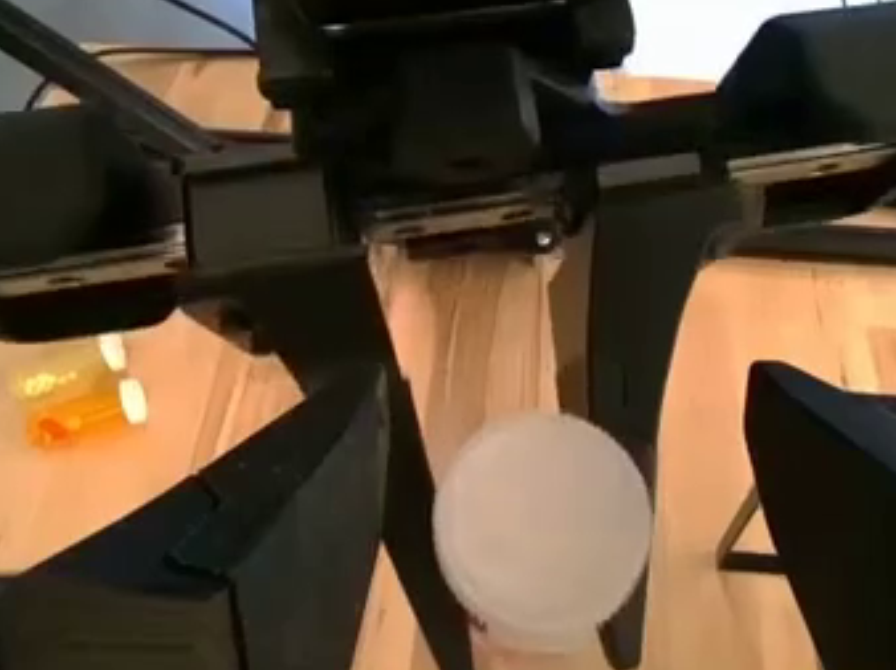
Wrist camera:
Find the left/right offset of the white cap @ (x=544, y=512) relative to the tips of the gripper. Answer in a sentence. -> The horizontal offset in the image from the tool tip to the white cap @ (x=544, y=512) is 0.2 inches to the left.
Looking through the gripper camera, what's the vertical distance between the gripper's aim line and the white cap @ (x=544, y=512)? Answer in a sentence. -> Relative to where the jaws point in the wrist view, the white cap @ (x=544, y=512) is 0.4 inches down.
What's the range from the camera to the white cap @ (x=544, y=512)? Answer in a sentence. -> The range from the camera to the white cap @ (x=544, y=512) is 4.0 inches.
